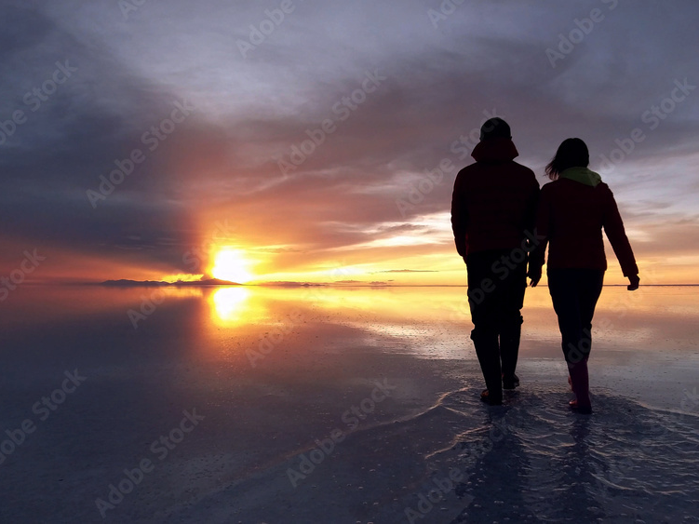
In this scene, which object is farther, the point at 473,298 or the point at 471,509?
the point at 473,298

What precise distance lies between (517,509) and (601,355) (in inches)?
183

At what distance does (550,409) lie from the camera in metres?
3.42

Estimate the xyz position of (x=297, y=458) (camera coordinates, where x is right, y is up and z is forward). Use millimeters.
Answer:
(-321, -1246, 2723)

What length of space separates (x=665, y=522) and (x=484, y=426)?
1325 millimetres

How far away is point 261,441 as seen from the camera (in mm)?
3020

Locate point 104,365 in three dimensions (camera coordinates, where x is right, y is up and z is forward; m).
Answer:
(-3.25, -1.39, 5.98)

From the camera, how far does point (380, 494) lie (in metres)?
2.22

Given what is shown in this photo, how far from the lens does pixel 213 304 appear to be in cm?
1952

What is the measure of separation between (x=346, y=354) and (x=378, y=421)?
300 centimetres

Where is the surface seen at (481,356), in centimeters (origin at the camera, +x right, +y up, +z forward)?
(122, -88, 380)

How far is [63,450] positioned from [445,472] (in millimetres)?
2545

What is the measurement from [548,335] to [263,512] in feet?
22.9

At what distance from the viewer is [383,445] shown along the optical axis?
284cm

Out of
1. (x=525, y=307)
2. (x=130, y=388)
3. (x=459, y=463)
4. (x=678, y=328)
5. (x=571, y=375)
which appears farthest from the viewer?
(x=525, y=307)

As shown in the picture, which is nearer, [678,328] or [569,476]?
[569,476]

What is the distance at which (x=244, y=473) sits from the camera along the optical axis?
2.56m

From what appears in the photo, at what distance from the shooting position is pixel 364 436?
3020 millimetres

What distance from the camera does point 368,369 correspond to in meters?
5.24

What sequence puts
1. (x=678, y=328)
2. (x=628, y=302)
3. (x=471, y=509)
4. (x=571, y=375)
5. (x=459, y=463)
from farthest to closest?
1. (x=628, y=302)
2. (x=678, y=328)
3. (x=571, y=375)
4. (x=459, y=463)
5. (x=471, y=509)

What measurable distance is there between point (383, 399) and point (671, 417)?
2346 millimetres

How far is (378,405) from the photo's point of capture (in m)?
3.75

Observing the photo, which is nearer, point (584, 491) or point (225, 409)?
point (584, 491)
